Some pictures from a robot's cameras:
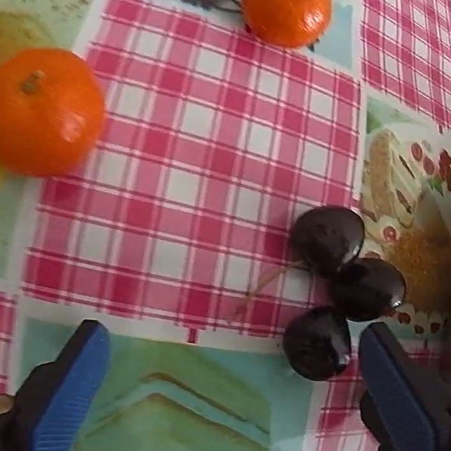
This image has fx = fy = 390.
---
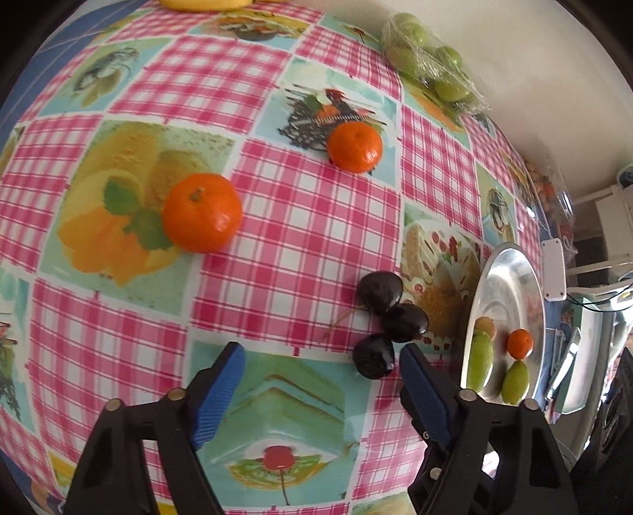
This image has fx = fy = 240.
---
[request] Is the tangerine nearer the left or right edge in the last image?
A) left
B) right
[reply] A
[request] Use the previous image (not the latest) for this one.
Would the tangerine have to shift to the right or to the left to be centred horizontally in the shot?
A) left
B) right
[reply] B
